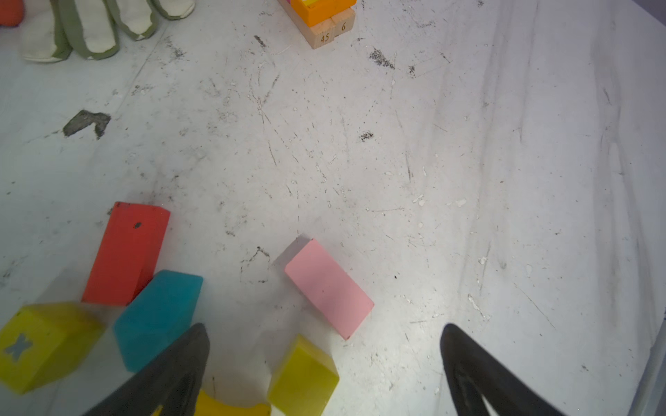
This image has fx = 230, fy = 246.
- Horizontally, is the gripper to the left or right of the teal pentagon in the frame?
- Right.
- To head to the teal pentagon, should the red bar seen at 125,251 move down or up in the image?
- Down.
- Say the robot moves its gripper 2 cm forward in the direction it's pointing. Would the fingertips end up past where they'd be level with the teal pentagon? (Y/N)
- N.
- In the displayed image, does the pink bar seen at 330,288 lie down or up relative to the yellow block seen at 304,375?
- Up.
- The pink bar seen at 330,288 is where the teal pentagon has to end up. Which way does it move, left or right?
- Right.
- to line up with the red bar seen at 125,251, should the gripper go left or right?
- Left.
